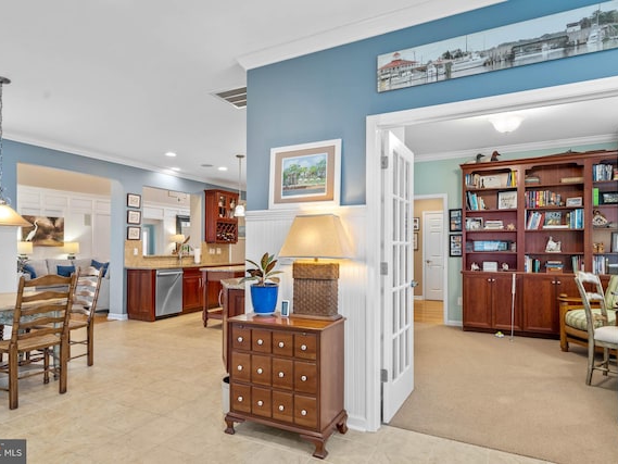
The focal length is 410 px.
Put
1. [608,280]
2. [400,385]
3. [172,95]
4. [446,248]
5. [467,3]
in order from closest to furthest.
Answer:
[467,3] → [400,385] → [172,95] → [608,280] → [446,248]

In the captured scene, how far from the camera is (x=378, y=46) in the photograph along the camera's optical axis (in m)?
2.69

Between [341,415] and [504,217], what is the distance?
173 inches

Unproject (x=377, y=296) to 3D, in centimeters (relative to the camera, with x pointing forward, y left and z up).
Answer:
(265, -44, -41)

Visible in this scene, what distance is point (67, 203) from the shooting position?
32.0ft

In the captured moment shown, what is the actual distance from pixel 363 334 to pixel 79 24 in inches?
107

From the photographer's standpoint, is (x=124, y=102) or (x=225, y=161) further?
(x=225, y=161)

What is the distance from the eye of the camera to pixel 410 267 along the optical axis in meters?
3.33

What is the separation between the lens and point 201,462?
224 centimetres

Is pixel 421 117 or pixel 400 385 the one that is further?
pixel 400 385

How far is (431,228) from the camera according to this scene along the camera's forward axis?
355 inches

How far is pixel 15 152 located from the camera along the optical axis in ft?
16.7

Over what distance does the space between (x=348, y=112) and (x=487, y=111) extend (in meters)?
0.87

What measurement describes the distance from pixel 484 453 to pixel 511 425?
503mm

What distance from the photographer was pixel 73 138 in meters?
5.27

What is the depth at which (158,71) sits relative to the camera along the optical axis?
3.31m

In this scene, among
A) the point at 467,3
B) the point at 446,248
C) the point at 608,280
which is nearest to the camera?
the point at 467,3

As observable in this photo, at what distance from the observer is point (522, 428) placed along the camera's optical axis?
273cm

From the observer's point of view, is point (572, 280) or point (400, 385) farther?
point (572, 280)

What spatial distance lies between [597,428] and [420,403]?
1.12 metres

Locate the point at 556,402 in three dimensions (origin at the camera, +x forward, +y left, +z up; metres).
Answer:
(3.19, -1.91, -1.32)

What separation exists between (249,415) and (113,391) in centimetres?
149

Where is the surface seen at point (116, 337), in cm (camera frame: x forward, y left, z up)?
(530, 254, -139)
